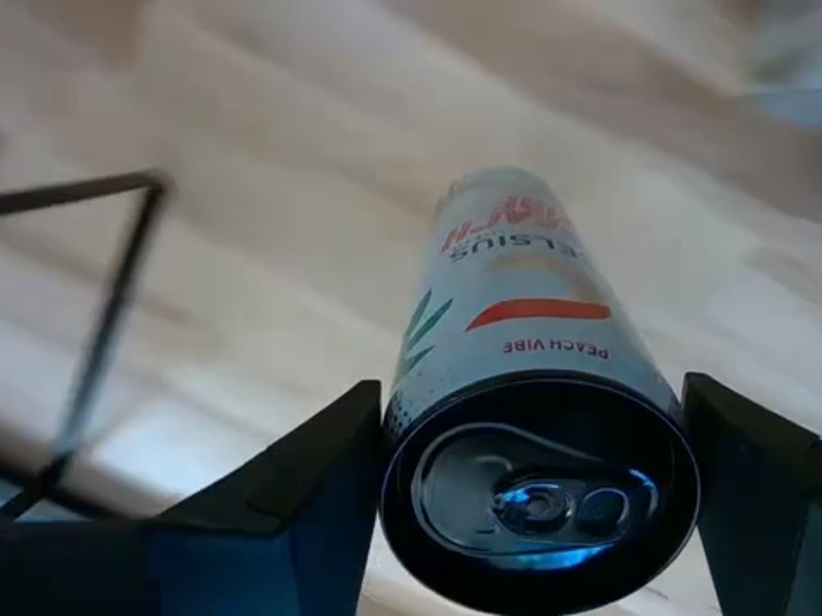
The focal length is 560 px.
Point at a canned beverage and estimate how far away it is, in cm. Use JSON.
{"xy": [540, 498], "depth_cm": 8.9}
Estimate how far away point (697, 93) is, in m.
0.243
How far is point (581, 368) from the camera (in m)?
0.083
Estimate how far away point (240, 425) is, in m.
0.309
